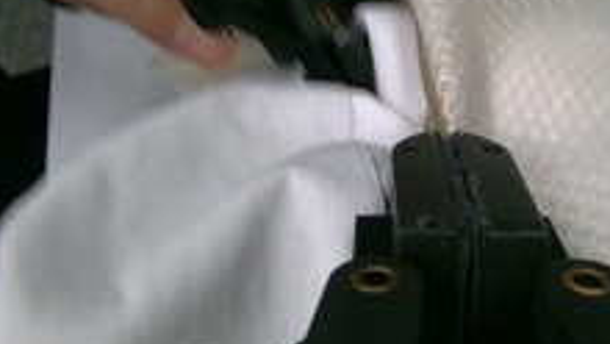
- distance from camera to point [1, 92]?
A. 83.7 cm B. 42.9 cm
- B.
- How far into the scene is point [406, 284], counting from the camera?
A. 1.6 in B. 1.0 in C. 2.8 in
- C.
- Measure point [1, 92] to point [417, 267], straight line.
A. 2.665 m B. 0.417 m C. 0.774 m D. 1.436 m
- B.
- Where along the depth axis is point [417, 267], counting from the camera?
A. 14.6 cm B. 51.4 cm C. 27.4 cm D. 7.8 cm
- D.
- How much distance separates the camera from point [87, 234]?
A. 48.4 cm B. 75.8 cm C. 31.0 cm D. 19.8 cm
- D.
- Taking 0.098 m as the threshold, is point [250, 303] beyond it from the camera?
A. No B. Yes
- B.
